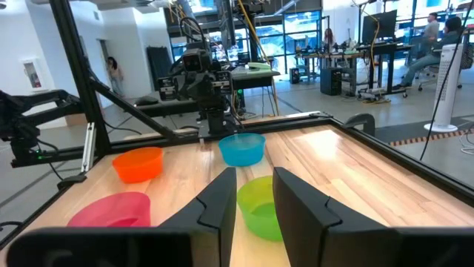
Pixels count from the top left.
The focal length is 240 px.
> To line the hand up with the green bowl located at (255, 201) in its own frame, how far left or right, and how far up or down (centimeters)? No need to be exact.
right: 3cm / down: 20cm
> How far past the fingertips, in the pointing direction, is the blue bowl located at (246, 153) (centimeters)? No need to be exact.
41cm
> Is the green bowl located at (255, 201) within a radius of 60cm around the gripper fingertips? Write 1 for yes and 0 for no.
1
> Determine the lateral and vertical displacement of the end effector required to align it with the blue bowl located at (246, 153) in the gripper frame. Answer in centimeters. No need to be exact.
right: 1cm / down: 18cm
